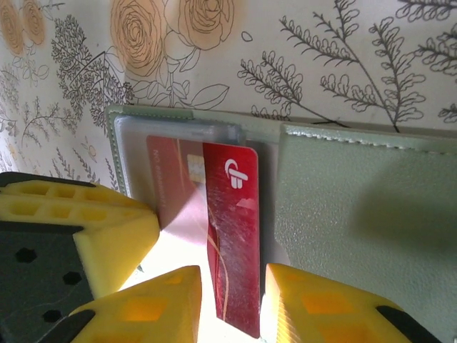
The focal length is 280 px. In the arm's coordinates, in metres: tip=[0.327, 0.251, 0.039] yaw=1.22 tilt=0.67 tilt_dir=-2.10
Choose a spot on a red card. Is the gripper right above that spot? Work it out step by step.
Red card: pixel (232, 214)
Spot straight below the gripper: (256, 257)
Gap right in the picture ≈ -0.010 m
Gap up in the picture ≈ 0.016 m
Picture right, in the arm's axes = (cos(yaw), sin(yaw)) = (cos(1.22), sin(1.22)) = (0.344, 0.939)
Picture up, in the arm's axes = (-sin(yaw), cos(yaw)) = (-0.939, 0.344)
Move = gap right × picture right + gap up × picture up = -0.010 × (0.344, 0.939) + 0.016 × (-0.939, 0.344) = (-0.018, -0.004) m
Goal = tip + move = (0.327, 0.251) + (-0.018, -0.004) = (0.309, 0.247) m
Distance to move = √((-0.018)² + (-0.004)²) = 0.018 m
Lined up (within 0.02 m)? 0.018 < 0.02, so yes
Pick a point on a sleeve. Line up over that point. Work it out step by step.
Sleeve: pixel (178, 132)
Spot straight below the gripper: (256, 257)
Gap right in the picture ≈ -0.034 m
Gap up in the picture ≈ 0.044 m
Picture right, in the arm's axes = (cos(yaw), sin(yaw)) = (cos(1.22), sin(1.22)) = (0.344, 0.939)
Picture up, in the arm's axes = (-sin(yaw), cos(yaw)) = (-0.939, 0.344)
Move = gap right × picture right + gap up × picture up = -0.034 × (0.344, 0.939) + 0.044 × (-0.939, 0.344) = (-0.053, -0.017) m
Goal = tip + move = (0.327, 0.251) + (-0.053, -0.017) = (0.274, 0.234) m
Distance to move = √((-0.053)² + (-0.017)²) = 0.056 m
Already lined up (within 0.02 m)? 0.056 ≥ 0.02, so no
